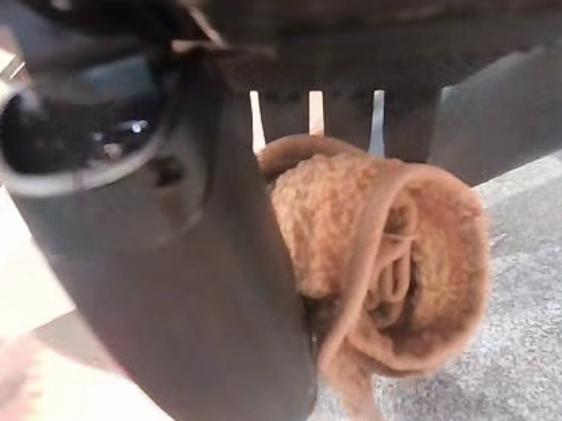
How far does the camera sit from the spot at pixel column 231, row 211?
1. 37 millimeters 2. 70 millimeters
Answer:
2
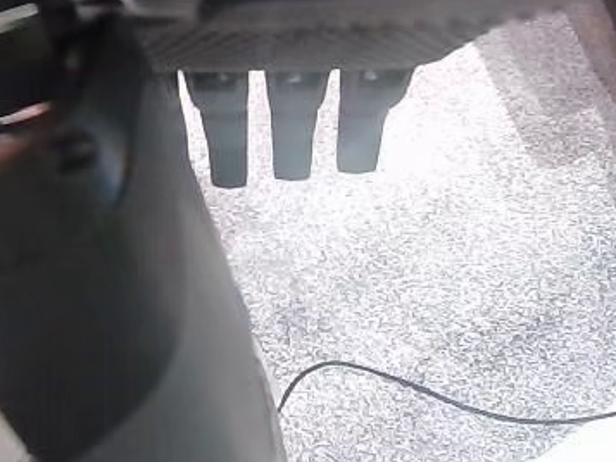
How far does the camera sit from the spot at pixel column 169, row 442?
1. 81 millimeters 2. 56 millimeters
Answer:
1
